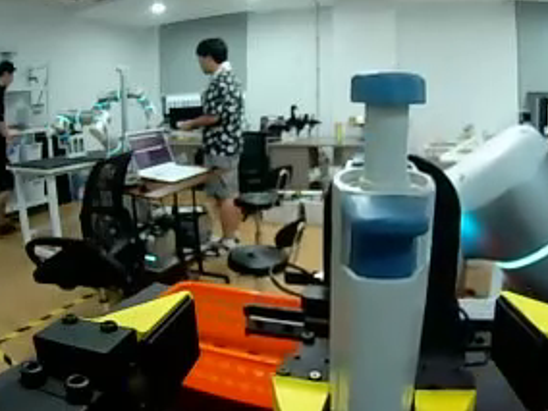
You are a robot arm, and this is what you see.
What's the camera's distance to the point at (280,348)? No need to be exact.
Answer:
58 cm
Which is farther out, the point at (253,286) or the point at (508,16)?
Answer:
the point at (508,16)
How far are the point at (464,105) and the point at (444,78) from each other? No need to be exact.
Answer:
42 cm
Q: distance between the point at (253,286) and the point at (6,24)? No need to be exact.
Answer:
408 cm
Say the depth of the point at (255,168). No need to be exact.
Answer:
437 cm
Check which of the point at (464,105) and the point at (6,24) is farther from the camera.
Answer:
the point at (464,105)
Say the depth of the point at (444,78). No need to be exact.
Answer:
457 cm
